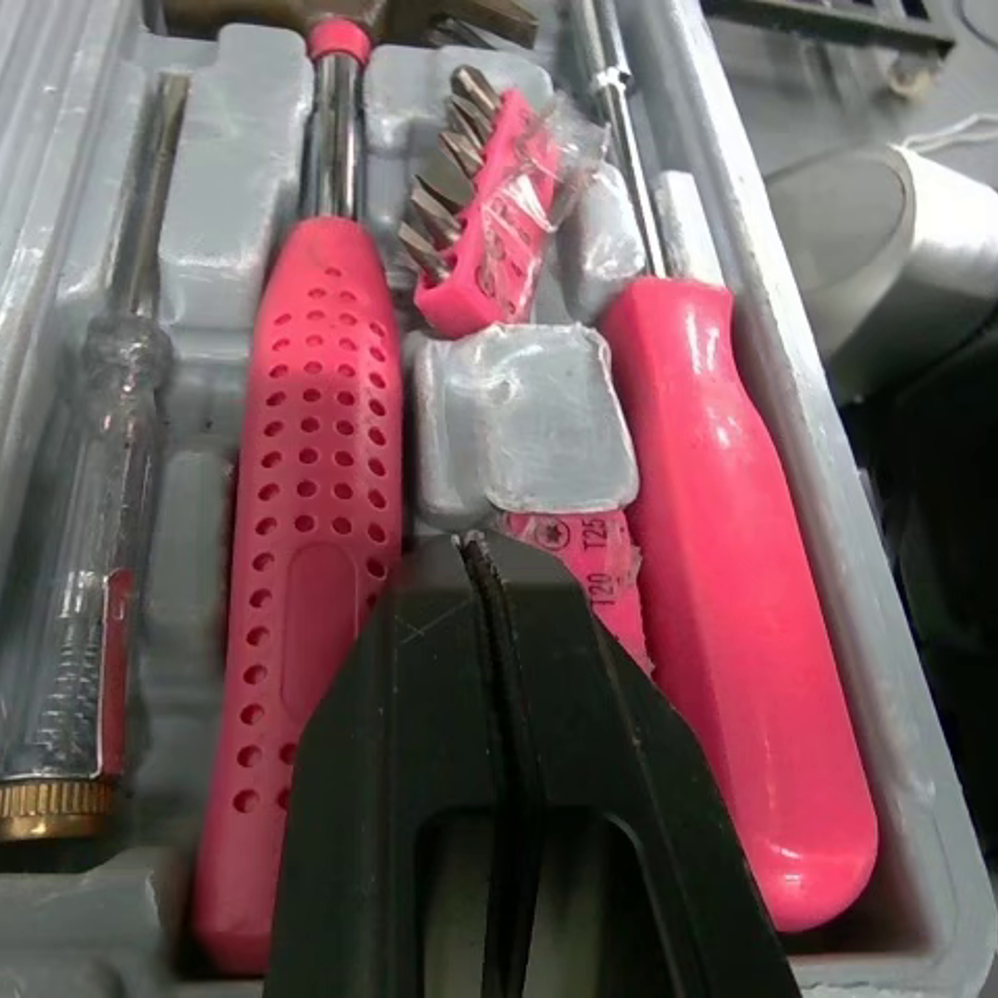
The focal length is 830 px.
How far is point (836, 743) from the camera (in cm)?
9.5
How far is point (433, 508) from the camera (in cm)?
11.2
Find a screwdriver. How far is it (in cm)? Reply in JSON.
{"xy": [319, 448], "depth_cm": 10.7}
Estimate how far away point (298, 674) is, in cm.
9.3
